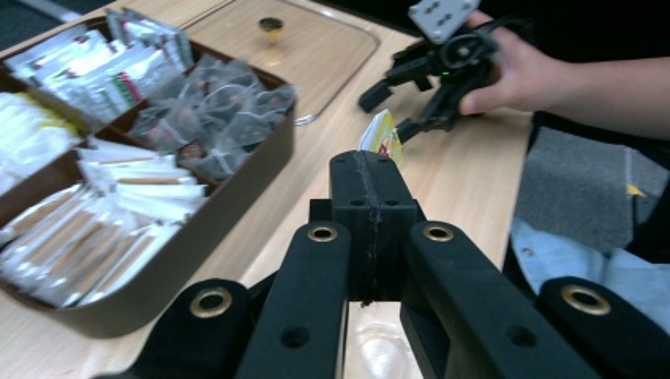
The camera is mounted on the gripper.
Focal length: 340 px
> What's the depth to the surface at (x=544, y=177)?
124.7 cm
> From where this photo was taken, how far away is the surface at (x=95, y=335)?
22.6 cm
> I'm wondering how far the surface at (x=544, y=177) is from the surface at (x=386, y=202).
137.9 cm
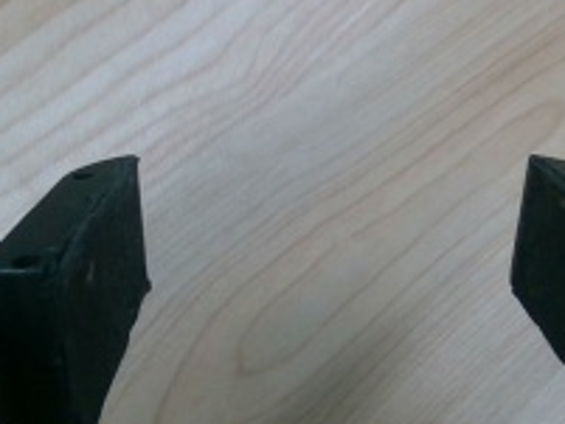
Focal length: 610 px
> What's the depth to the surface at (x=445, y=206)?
14.6 cm
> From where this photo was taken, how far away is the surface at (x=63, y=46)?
15.7 cm
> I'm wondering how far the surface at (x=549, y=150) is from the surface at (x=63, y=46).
12.6 cm
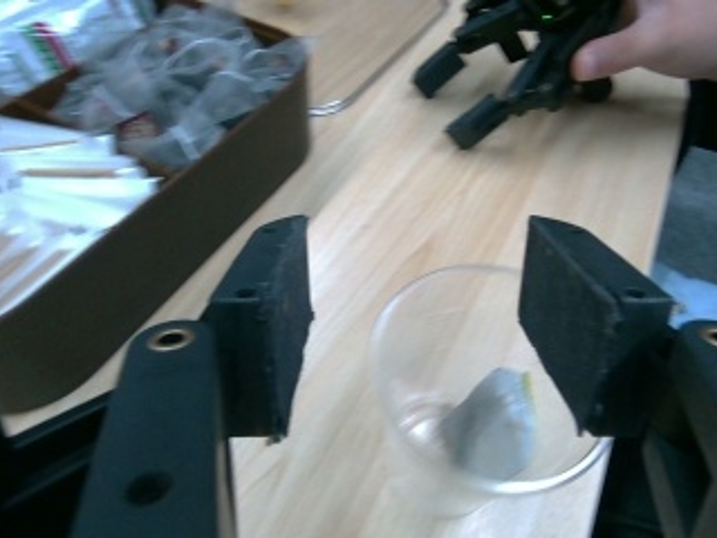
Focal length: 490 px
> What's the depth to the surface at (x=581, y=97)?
37.8 cm
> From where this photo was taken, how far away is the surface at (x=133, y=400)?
6.4 cm
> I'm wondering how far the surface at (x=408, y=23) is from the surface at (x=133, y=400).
45.4 cm
